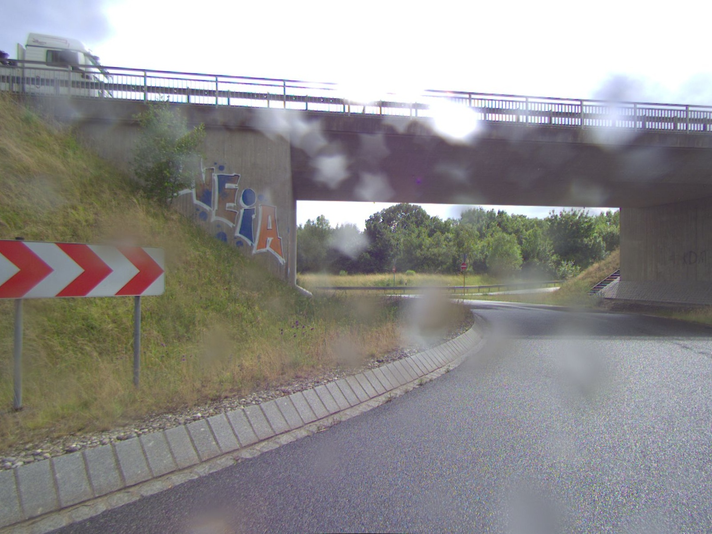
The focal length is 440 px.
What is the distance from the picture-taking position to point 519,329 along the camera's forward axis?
10.9 meters

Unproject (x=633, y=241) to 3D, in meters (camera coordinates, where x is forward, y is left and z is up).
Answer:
(26.80, -17.21, 1.49)

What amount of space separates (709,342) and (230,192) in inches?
531

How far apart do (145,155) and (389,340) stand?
8.79 m

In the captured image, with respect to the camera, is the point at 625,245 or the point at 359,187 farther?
the point at 625,245

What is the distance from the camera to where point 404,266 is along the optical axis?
69.8m

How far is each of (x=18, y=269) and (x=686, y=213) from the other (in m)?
28.2

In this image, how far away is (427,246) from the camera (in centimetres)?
6907

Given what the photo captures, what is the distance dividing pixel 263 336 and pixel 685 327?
39.2 feet

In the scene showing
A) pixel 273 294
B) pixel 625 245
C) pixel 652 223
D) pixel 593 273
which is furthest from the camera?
pixel 593 273

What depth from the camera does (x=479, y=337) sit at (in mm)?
9633

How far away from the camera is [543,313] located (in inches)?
624

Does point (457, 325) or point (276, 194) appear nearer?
point (457, 325)

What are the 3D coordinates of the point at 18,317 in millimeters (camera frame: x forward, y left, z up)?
(6225, 4712, -684)

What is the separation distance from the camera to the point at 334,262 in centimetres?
8010

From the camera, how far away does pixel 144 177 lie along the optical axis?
11.5m

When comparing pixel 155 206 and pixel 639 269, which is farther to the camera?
pixel 639 269

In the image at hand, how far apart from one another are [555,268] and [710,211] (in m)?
49.2

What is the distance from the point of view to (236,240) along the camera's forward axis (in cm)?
1442

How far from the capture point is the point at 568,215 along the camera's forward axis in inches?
2985

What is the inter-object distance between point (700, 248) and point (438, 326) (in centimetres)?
2057

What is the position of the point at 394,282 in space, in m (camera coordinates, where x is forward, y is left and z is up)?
(53.16, -4.61, -1.78)

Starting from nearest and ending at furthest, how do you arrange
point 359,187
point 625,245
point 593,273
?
1. point 359,187
2. point 625,245
3. point 593,273
